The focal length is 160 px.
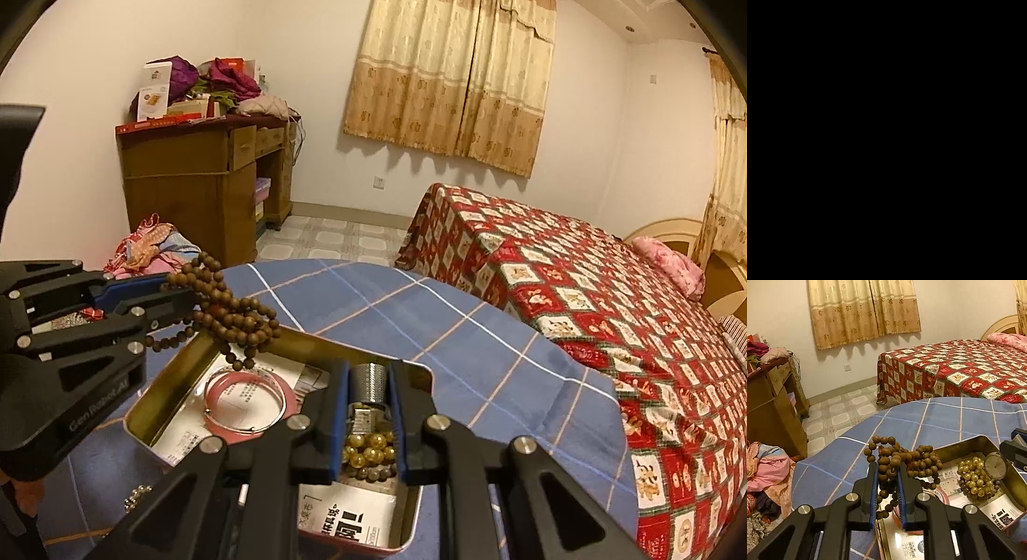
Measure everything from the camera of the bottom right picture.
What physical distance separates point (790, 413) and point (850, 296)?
1595 millimetres

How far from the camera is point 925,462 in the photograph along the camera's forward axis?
0.446 feet

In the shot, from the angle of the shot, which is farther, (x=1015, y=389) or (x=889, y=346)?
(x=889, y=346)

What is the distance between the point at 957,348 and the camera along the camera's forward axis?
1.179 m

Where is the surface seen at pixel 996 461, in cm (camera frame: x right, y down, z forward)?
(13.1, 4.8, 14.9)

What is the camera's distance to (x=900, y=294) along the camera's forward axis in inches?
65.62

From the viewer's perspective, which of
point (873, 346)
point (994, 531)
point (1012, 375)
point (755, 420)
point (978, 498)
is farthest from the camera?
point (873, 346)

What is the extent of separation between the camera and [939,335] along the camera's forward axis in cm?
226.6

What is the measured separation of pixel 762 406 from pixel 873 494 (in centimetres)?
103.6

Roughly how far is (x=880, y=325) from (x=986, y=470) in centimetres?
214.3

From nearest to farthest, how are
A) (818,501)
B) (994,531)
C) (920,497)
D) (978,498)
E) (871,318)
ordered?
(994,531) → (920,497) → (978,498) → (818,501) → (871,318)

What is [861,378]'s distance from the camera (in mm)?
2187

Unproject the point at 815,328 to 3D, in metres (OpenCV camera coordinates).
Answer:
(-0.868, -1.128, 1.528)

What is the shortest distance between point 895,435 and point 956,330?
2.879 metres

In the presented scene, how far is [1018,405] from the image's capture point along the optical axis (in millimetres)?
306

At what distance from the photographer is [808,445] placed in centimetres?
129.0

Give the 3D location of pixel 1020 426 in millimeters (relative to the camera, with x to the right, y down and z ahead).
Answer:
(313, 12, 268)

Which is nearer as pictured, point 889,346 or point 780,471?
point 780,471

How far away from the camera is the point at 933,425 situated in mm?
330

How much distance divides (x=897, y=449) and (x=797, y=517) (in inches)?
3.63

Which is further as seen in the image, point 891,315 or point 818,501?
point 891,315

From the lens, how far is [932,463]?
0.456ft

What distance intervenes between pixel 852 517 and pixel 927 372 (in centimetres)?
76.8
